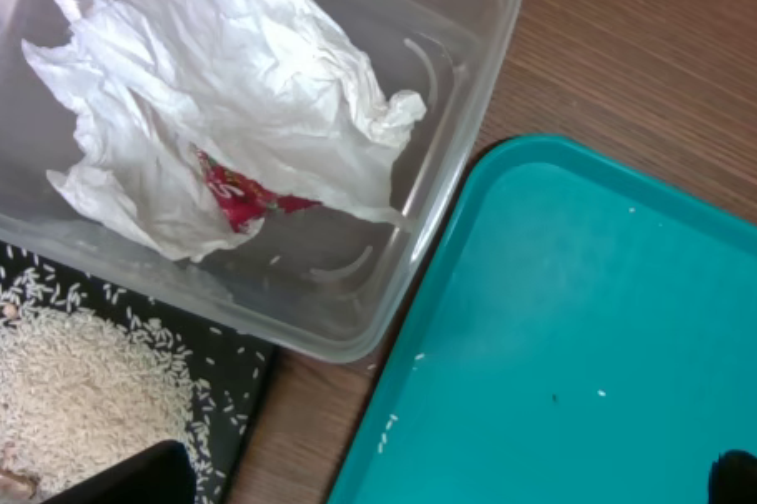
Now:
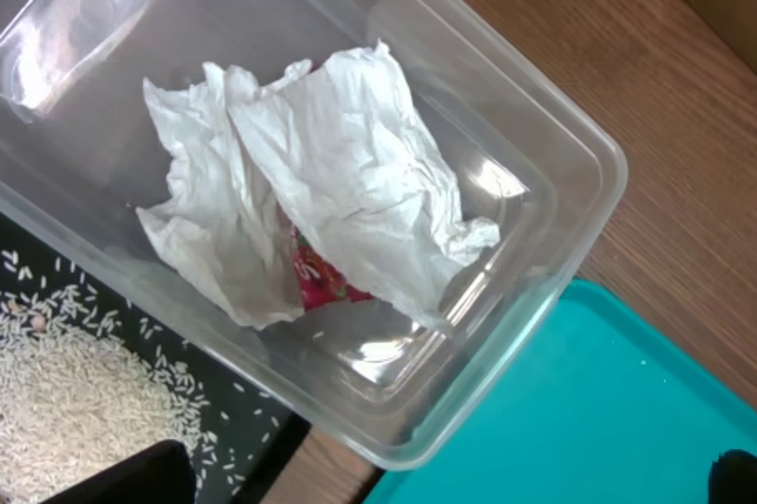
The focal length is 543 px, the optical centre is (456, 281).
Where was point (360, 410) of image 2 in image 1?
[334, 322]
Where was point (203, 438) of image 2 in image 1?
[197, 386]
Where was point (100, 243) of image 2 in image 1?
[24, 215]
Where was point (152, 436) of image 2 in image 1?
[146, 394]
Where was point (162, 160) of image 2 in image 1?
[73, 123]
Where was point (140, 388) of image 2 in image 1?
[122, 351]
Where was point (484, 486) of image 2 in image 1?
[489, 375]
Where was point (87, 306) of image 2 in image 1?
[50, 286]
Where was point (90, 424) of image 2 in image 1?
[86, 395]
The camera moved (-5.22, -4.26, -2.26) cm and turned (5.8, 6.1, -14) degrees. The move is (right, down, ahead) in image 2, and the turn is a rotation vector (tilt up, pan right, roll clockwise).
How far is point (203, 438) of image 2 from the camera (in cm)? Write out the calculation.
In image 1: (197, 386)
Lens distortion: small
Without the rotation = (197, 386) rotated by (-5.8, -6.1, 14) degrees = (90, 373)
Disparity in x = 90 - 203 = -113 px
Pixels from centre = 90 - 456 = -366 px
Depth = (focal length * move right - pixels from centre * move ahead) / disparity = (543 * (-5.22) - (-366) * (-2.26)) / (-113) = (-2834.46 - 827.16) / (-113) = -3661.62 / (-113) = 32.4 cm
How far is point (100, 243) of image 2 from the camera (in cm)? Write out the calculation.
In image 1: (24, 215)
Lens distortion: small
Without the rotation = (24, 215) rotated by (-5.8, -6.1, 14) degrees = (-44, 149)
Disparity in x = -44 - 100 = -144 px
Pixels from centre = -44 - 456 = -500 px
Depth = (focal length * move right - pixels from centre * move ahead) / disparity = (543 * (-5.22) - (-500) * (-2.26)) / (-144) = (-2834.46 - 1130) / (-144) = -3964.46 / (-144) = 27.5 cm
